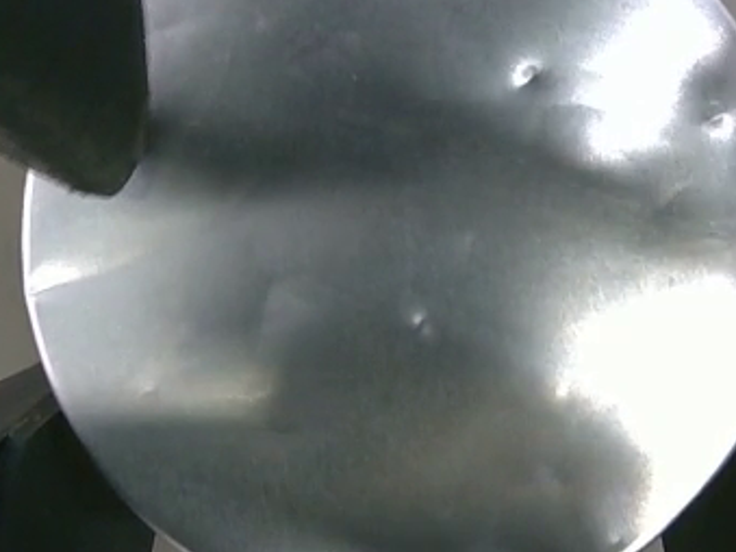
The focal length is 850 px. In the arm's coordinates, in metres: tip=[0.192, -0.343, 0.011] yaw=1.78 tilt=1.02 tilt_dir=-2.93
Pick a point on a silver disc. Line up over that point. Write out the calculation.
Silver disc: at (420, 322)
Where the gripper would land: (405, 314)
Gap right in the picture: about 0.003 m
Gap up in the picture: about -0.002 m
Picture right, in the arm's axes = (cos(yaw), sin(yaw)) = (cos(1.78), sin(1.78)) = (-0.208, 0.978)
Picture up, in the arm's axes = (-sin(yaw), cos(yaw)) = (-0.978, -0.208)
Move = gap right * picture right + gap up * picture up = 0.003 * (-0.208, 0.978) + (-0.002) * (-0.978, -0.208) = (0.001, 0.003) m
New position = tip + move = (0.192, -0.343) + (0.001, 0.003) = (0.193, -0.340) m
Distance to move = sqrt(0.001^2 + 0.003^2) = 0.003 m
Lined up before moving (within 0.02 m)? 0.003 < 0.02, so yes
